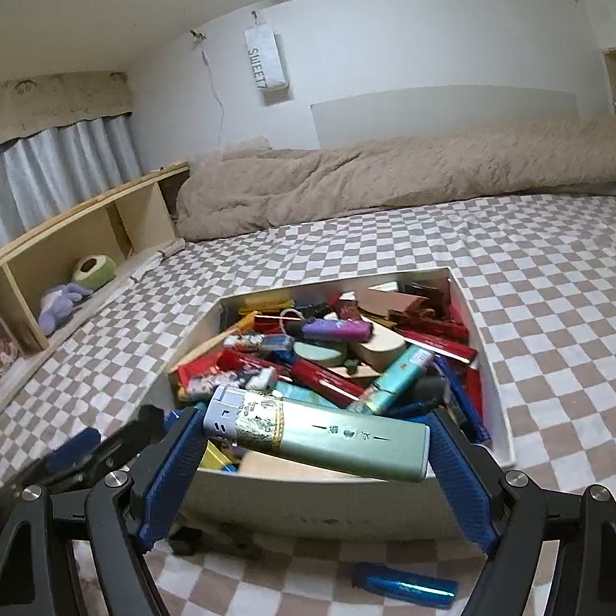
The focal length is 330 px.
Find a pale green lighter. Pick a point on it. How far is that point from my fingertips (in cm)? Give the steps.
Where the fingertips would meet: at (319, 415), depth ≈ 12.9 cm
Pale green lighter: at (319, 438), depth ≈ 10.0 cm
Ahead = object depth - fingertip depth = 10.0 - 12.9 = -2.9 cm
Right of the fingertips ≈ 0.0 cm
Down from the fingertips ≈ -0.1 cm
Total distance = √(ahead² + right² + down²) = √((-2.9)² + 0.0² + (-0.1)²) = 2.9 cm
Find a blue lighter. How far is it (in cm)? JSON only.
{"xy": [402, 588], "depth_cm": 17.0}
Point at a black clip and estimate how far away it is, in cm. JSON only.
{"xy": [187, 540], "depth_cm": 22.6}
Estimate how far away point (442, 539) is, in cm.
20.6
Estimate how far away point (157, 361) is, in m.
0.530
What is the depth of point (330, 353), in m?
0.278
